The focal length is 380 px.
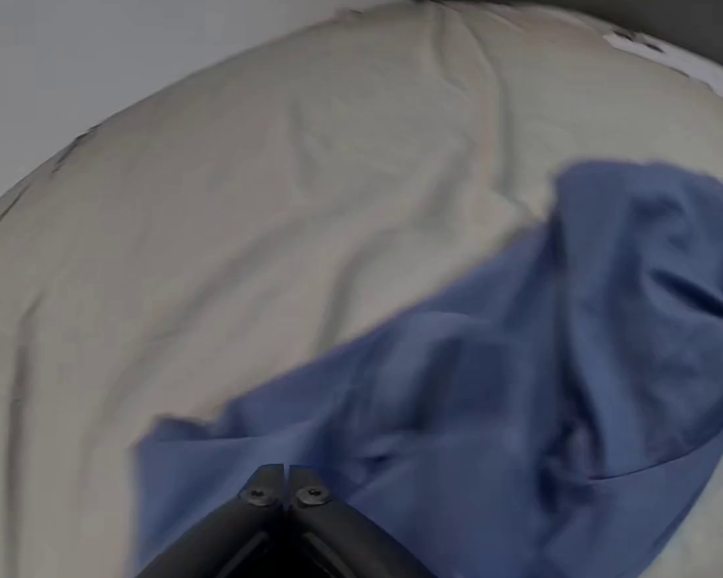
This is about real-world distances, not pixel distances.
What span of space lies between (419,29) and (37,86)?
119.5cm

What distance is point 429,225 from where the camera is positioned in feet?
0.831

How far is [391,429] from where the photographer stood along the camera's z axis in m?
0.153

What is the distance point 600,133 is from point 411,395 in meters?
0.314

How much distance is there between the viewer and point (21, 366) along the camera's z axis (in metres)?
0.257

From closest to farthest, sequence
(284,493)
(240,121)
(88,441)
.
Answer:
(284,493), (88,441), (240,121)

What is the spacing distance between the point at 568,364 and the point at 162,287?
28.9 cm

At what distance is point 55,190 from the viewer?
2.067 ft

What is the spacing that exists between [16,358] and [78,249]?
170 mm

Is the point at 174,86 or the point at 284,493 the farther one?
the point at 174,86

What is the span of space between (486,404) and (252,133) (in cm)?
44.5

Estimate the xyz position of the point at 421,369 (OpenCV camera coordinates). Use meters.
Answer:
(0.026, 0.034, 0.158)

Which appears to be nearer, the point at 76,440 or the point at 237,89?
the point at 76,440

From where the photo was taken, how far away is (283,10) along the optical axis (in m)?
1.039

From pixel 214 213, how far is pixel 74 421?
0.226 metres

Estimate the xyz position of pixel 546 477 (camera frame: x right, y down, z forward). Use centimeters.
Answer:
(8.2, 7.8, 13.8)

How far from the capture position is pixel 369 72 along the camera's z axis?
20.88 inches

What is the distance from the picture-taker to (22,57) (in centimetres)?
71.5

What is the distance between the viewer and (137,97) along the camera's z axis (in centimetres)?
101.2

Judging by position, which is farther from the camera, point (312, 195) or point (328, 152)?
point (328, 152)

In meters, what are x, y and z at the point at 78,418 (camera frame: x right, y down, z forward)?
(-0.198, 0.094, 0.205)

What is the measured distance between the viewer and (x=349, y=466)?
144 mm

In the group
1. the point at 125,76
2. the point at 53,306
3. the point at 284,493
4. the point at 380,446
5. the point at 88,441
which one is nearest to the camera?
the point at 284,493
